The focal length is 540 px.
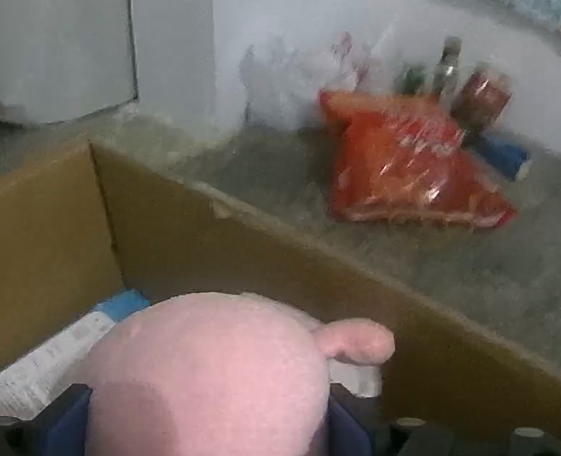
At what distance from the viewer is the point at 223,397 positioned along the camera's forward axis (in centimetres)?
10.7

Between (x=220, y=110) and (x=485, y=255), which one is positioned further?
(x=220, y=110)

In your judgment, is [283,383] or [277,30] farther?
[277,30]

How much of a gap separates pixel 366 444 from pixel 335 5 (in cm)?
116.4

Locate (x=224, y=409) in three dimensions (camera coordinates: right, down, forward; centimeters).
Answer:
(-1.1, 3.7, 10.6)

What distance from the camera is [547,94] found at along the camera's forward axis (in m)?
1.16

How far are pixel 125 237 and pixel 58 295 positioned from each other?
0.04m

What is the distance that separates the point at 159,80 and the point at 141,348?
3.478 ft

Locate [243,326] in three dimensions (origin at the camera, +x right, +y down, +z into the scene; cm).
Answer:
(-0.8, 2.2, 12.0)

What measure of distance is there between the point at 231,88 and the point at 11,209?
0.92m

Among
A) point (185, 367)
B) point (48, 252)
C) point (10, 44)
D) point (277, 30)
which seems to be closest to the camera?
point (185, 367)

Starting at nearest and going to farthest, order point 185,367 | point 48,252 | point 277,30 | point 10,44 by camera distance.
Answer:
1. point 185,367
2. point 48,252
3. point 10,44
4. point 277,30

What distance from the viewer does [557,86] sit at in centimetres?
113.6

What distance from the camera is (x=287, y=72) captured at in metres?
1.08

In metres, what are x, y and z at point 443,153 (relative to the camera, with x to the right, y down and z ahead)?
(0.291, -0.136, 0.941)

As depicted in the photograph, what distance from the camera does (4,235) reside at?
0.21 meters

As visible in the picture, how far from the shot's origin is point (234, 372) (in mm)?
111

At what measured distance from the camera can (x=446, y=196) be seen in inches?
35.53

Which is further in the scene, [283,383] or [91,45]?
[91,45]

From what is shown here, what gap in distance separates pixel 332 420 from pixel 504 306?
776 millimetres

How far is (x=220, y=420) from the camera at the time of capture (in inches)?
4.12

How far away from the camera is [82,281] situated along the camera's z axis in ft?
0.79

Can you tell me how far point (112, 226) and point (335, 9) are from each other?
3.392ft
